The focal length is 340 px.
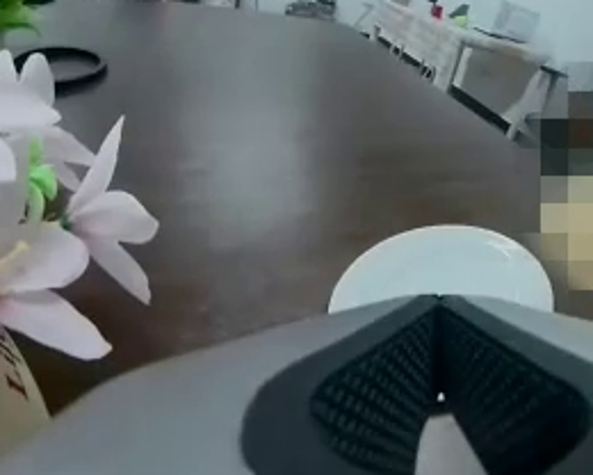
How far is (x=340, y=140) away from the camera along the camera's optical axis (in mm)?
390

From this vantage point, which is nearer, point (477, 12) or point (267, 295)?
point (267, 295)

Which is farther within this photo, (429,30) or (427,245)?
(429,30)

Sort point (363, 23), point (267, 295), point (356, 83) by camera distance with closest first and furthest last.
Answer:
1. point (267, 295)
2. point (356, 83)
3. point (363, 23)

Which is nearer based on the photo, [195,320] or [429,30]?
[195,320]

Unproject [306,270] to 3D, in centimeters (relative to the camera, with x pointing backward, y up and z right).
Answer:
(-25.4, -2.3, 0.7)

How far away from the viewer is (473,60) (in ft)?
7.795

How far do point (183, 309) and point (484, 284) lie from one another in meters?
0.204

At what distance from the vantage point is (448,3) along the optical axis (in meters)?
2.527

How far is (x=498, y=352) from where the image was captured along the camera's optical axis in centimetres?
7.7

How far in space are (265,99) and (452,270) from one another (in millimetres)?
331

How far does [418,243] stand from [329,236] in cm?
7.0

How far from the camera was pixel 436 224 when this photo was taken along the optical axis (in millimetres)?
297

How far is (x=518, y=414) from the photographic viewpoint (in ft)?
0.239

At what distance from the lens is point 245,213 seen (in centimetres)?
29.1

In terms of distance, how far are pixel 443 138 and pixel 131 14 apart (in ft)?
2.329

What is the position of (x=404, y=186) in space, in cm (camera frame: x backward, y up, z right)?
(-33.7, 4.9, 10.6)

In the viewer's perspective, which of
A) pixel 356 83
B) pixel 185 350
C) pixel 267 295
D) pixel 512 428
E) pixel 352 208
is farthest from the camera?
pixel 356 83

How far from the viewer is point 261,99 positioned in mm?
449

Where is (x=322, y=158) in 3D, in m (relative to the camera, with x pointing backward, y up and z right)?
(-0.361, 0.081, 0.025)

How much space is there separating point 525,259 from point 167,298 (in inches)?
10.31

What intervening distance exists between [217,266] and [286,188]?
10.2 centimetres

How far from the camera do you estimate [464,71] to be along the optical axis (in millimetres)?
2524
